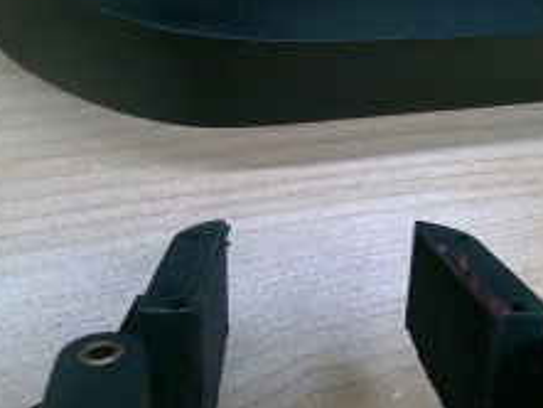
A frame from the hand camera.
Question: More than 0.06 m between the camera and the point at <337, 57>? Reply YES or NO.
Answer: YES

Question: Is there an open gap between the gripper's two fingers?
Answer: Yes, the two fingers are apart with only the surface visible between them.

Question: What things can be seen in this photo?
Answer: Two black gripper fingers, a light wooden surface and part of a dark object with a rounded corner are in view.

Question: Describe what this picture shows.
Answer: A gripper with two open black fingers is over a pale wood-grain surface, with a dark, smooth-sided object with a rounded corner partly visible at the top.

